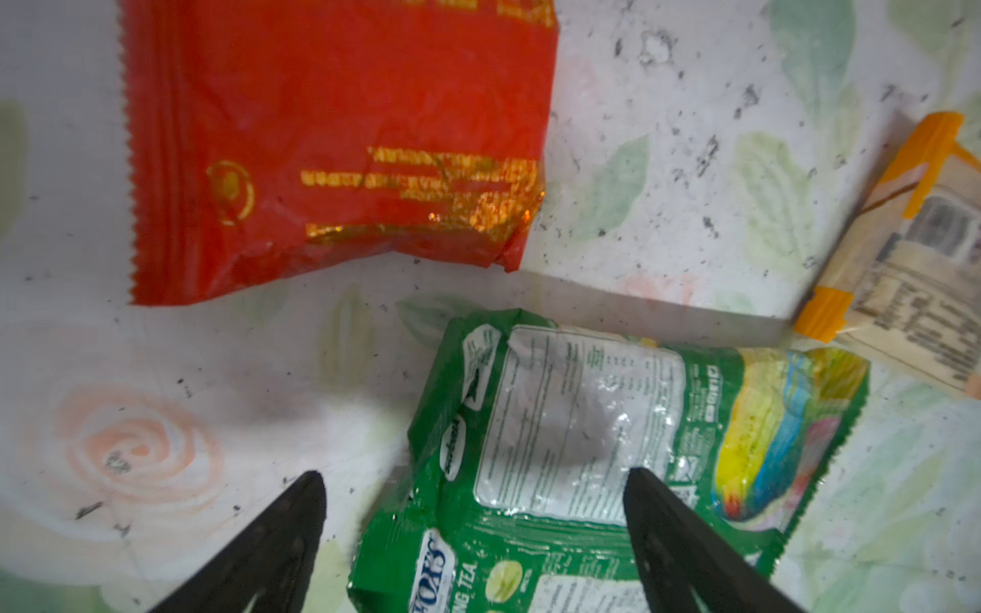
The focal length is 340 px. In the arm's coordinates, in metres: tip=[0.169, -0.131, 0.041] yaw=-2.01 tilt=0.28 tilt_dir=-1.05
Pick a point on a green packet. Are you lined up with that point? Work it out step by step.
Green packet: at (550, 405)
Going straight down, the gripper lands at: (471, 474)
Gap right in the picture ~ 0.022 m
Gap up in the picture ~ 0.020 m
Picture right, in the arm's axes = (cos(yaw), sin(yaw)) = (cos(-2.01), sin(-2.01)) = (-0.425, -0.905)
Picture up, in the arm's axes = (-sin(yaw), cos(yaw)) = (0.905, -0.425)
Move = gap right * picture right + gap up * picture up = 0.022 * (-0.425, -0.905) + 0.020 * (0.905, -0.425) = (0.009, -0.028) m
New position = tip + move = (0.169, -0.131) + (0.009, -0.028) = (0.178, -0.159) m
Length of the move = sqrt(0.009**2 + (-0.028)**2) = 0.029 m
Lined up (within 0.02 m)? 0.029 >= 0.02, so no
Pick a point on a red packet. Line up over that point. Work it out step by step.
Red packet: at (339, 128)
Going straight down, the gripper lands at: (471, 474)
Gap right in the picture ~ -0.028 m
Gap up in the picture ~ 0.086 m
Picture right, in the arm's axes = (cos(yaw), sin(yaw)) = (cos(-2.01), sin(-2.01)) = (-0.425, -0.905)
Picture up, in the arm's axes = (-sin(yaw), cos(yaw)) = (0.905, -0.425)
Move = gap right * picture right + gap up * picture up = -0.028 * (-0.425, -0.905) + 0.086 * (0.905, -0.425) = (0.090, -0.011) m
New position = tip + move = (0.169, -0.131) + (0.090, -0.011) = (0.259, -0.142) m
Length of the move = sqrt(0.090**2 + (-0.011)**2) = 0.091 m
Lined up before the move (within 0.02 m)? 0.091 >= 0.02, so no
